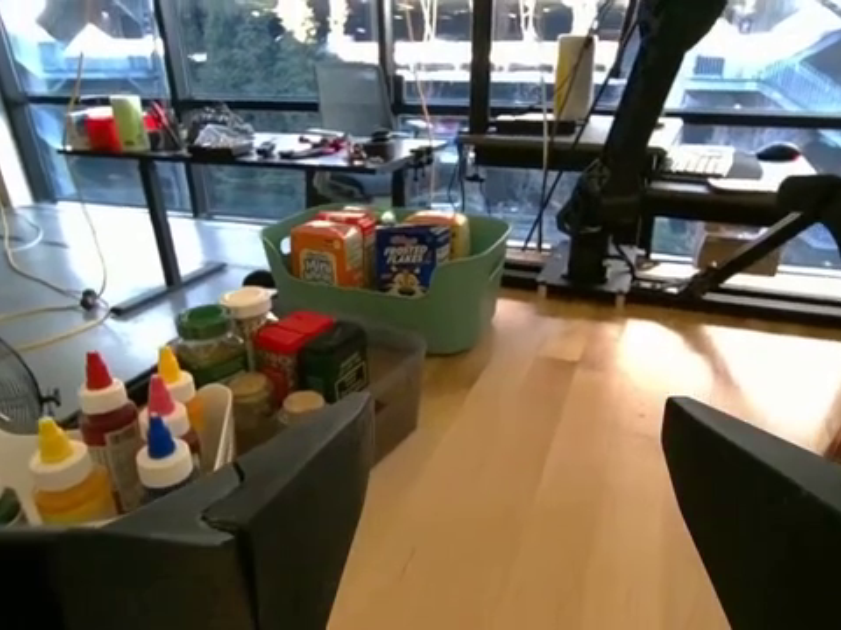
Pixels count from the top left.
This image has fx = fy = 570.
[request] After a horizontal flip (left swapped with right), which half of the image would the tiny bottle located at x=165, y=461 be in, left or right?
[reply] right
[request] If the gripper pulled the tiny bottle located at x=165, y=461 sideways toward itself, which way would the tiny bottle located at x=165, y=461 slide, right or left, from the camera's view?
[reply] right
